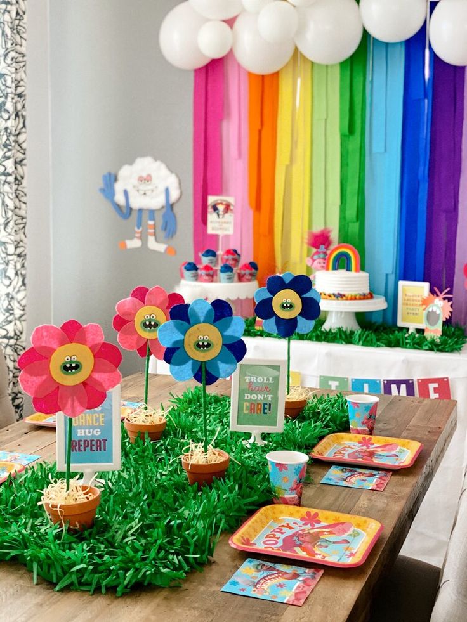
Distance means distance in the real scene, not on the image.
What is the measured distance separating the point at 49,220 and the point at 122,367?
86cm

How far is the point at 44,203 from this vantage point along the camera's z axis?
12.6 feet

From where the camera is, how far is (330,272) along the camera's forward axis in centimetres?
327

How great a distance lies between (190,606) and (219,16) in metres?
2.81

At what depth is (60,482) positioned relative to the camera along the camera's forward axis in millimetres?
1361

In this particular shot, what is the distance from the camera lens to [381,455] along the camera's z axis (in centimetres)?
174

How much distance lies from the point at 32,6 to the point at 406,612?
3.25 meters

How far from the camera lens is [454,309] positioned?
3354 millimetres

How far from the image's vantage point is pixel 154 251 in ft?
12.7

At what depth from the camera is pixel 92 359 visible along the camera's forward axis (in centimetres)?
127

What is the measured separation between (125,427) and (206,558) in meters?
0.63

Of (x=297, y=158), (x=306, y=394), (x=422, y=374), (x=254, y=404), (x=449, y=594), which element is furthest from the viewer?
(x=297, y=158)

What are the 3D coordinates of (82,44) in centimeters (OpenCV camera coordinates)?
(-76, -135, 383)

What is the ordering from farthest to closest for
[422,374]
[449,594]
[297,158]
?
[297,158]
[422,374]
[449,594]

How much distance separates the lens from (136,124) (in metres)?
3.85

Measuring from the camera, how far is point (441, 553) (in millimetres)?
2783

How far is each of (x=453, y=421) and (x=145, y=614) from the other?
1.40m

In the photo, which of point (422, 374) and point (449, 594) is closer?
point (449, 594)

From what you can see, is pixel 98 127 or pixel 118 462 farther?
pixel 98 127

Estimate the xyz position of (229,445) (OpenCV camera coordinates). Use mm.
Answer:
(-9, 301, 1691)

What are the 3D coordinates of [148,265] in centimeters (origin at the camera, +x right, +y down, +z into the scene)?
(-44, -24, 390)

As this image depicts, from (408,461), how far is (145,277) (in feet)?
8.04

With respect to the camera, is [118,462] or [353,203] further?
[353,203]
